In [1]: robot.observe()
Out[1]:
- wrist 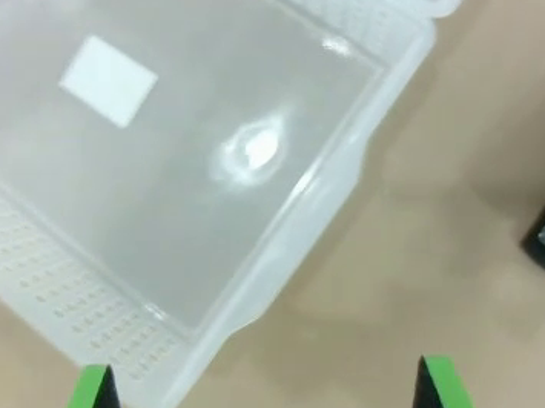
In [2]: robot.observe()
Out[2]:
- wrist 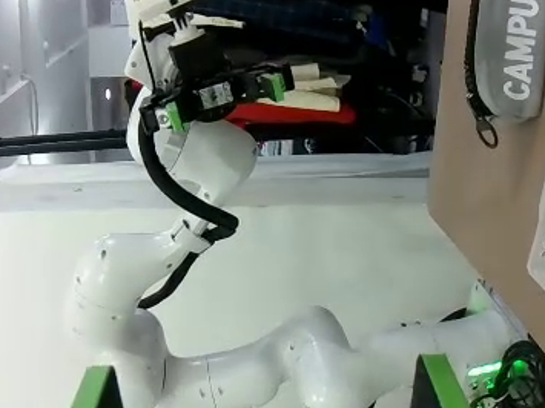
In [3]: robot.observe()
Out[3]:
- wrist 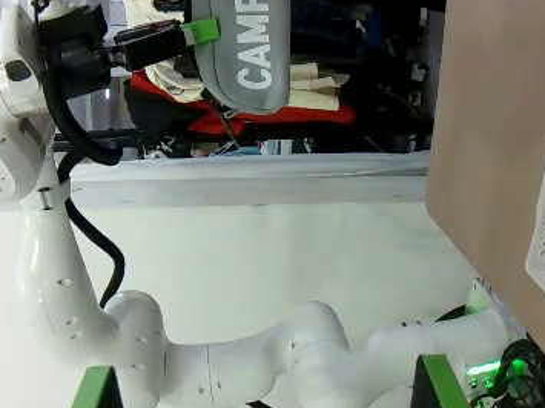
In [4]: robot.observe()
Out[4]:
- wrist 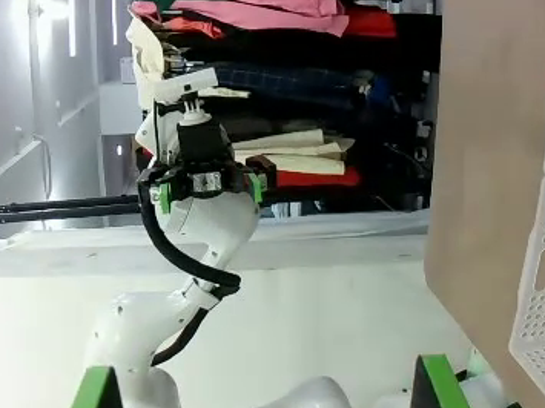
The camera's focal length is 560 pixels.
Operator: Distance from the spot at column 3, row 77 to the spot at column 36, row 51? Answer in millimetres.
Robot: 666 mm.
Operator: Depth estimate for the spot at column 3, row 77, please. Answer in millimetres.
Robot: 3045 mm.
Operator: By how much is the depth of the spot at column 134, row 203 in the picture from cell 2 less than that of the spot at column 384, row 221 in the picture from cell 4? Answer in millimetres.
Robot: 484 mm.
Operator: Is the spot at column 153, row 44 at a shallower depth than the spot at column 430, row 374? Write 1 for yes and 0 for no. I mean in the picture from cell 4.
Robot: 0
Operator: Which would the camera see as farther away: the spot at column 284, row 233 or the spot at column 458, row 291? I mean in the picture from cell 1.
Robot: The spot at column 458, row 291.
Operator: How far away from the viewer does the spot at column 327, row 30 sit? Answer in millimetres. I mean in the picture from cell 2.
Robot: 1735 mm.
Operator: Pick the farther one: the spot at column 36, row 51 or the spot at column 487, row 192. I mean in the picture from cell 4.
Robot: The spot at column 36, row 51.
